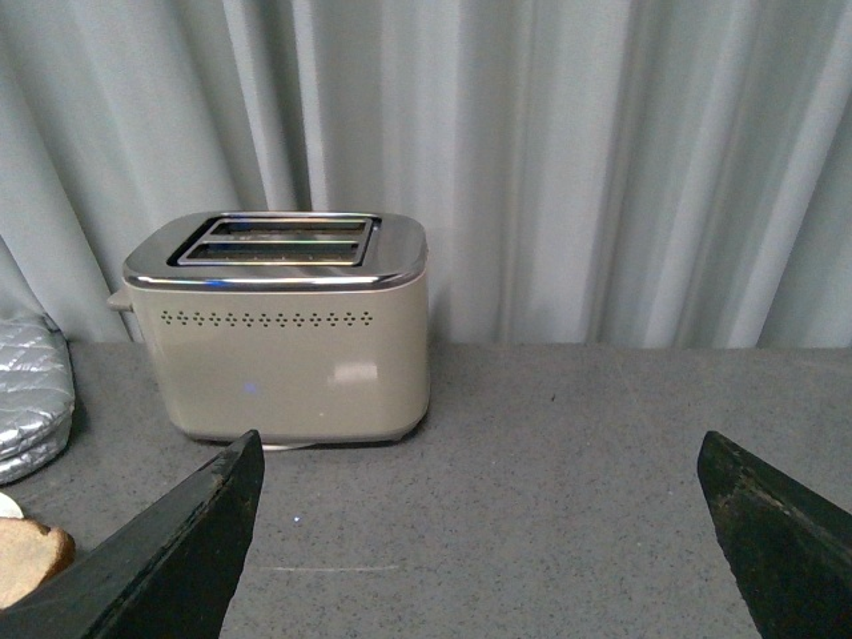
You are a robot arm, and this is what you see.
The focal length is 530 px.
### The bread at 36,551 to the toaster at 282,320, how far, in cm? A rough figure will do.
24cm

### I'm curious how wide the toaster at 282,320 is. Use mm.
237mm

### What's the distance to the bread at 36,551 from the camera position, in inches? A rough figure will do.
15in

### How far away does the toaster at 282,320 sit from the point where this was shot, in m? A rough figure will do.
0.42m

